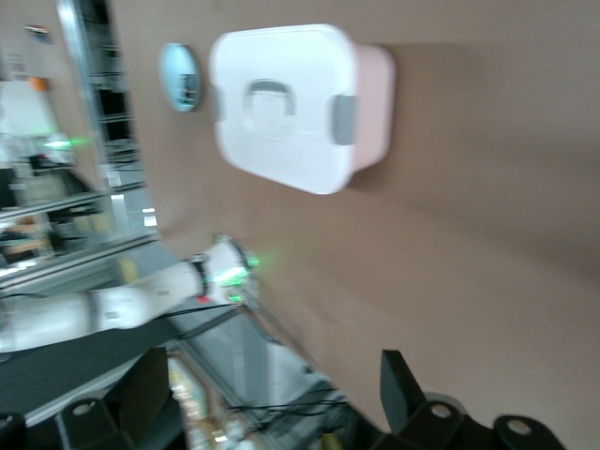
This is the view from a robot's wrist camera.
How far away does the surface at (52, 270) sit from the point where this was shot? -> 139 cm
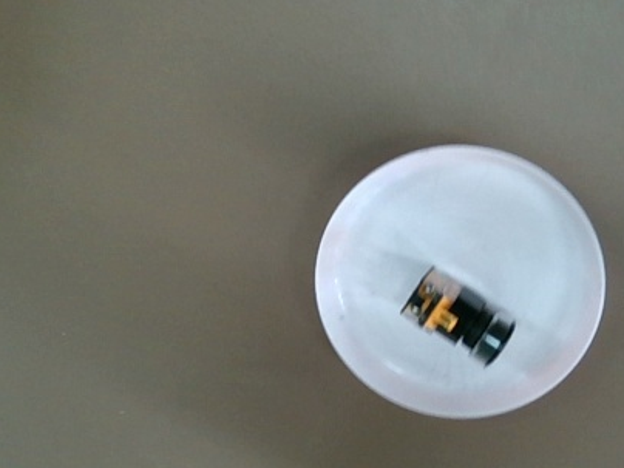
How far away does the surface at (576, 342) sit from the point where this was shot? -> 36 cm
